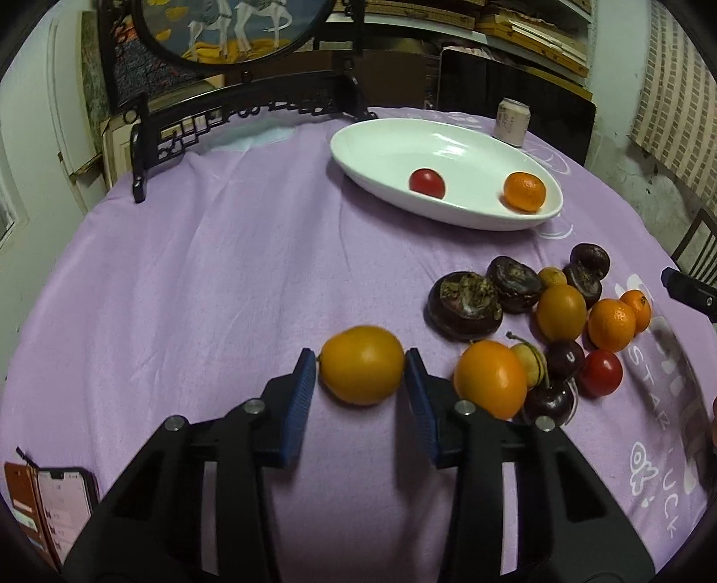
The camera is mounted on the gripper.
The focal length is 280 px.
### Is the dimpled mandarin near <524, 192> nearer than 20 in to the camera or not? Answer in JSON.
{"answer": true}

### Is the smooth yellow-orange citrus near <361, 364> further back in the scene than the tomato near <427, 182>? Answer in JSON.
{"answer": false}

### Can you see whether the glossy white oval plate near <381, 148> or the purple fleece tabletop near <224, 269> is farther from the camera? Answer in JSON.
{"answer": "glossy white oval plate"}

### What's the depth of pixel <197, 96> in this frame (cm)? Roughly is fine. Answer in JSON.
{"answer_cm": 27}

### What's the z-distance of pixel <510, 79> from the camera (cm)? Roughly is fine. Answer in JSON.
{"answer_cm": 141}

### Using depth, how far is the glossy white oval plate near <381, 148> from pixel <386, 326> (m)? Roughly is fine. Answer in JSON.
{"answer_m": 0.25}

